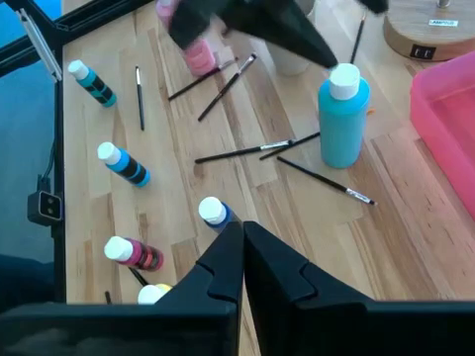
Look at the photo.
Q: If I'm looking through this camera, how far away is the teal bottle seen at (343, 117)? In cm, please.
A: 31.8 cm.
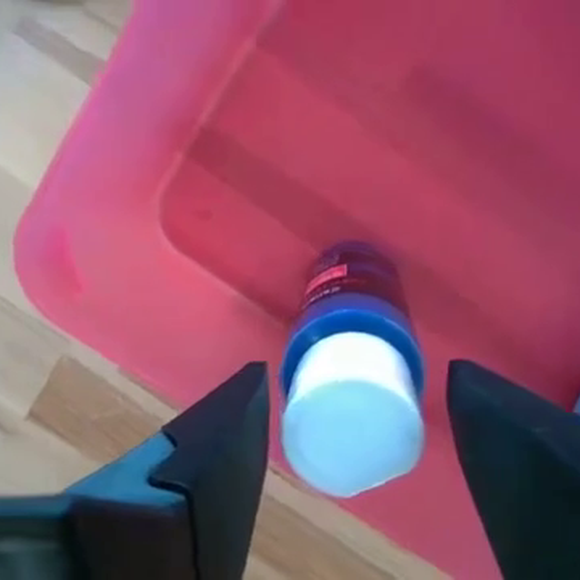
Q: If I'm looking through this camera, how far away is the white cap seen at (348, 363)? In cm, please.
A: 9.7 cm.
